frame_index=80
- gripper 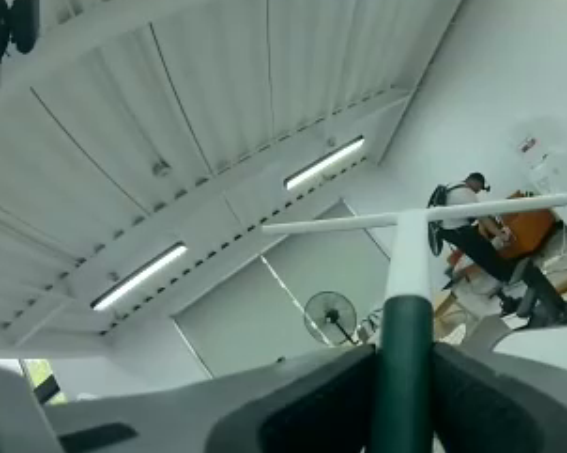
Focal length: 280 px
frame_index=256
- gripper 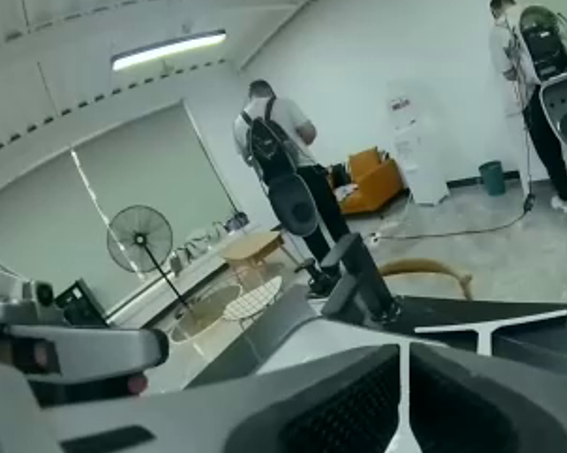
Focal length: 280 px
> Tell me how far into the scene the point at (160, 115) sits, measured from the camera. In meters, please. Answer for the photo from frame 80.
2.03 meters, roughly.
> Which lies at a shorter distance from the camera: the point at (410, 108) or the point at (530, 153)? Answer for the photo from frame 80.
Should be the point at (530, 153).
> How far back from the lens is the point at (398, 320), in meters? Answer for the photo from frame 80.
Close to 0.10 meters.
